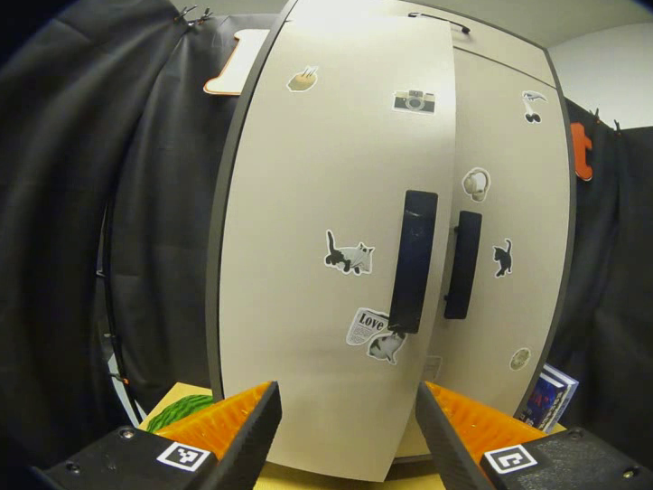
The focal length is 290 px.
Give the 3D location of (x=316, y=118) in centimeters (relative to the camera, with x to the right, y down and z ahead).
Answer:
(-1.1, -12.8, 23.7)

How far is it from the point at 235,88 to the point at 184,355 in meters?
0.86

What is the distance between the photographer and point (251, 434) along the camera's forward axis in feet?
0.29

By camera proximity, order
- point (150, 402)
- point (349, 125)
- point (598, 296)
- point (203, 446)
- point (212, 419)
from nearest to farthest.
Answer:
point (203, 446) → point (212, 419) → point (349, 125) → point (598, 296) → point (150, 402)

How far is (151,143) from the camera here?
648 millimetres

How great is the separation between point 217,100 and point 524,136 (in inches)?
28.99

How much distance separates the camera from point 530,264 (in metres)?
0.29

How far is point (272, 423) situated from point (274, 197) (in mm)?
196

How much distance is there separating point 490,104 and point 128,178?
80.9 cm

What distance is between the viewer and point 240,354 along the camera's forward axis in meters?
0.25

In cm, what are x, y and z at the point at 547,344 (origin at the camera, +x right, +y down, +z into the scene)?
(31.4, 15.9, 29.9)

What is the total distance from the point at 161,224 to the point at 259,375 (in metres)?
0.61

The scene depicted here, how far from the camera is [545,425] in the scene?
0.34 metres

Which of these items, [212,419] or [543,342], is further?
[543,342]

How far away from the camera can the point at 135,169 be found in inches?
24.85

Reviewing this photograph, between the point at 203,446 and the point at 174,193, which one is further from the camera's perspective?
the point at 174,193

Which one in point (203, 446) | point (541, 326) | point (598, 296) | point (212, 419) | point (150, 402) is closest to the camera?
point (203, 446)

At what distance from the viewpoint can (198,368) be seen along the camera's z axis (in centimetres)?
72.3

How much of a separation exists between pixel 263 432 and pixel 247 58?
0.91 meters

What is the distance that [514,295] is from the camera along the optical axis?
293 mm

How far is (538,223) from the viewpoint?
28.4 cm

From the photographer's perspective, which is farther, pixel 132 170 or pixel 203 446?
pixel 132 170

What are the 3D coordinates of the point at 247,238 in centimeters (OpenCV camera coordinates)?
(-7.1, -0.7, 25.1)
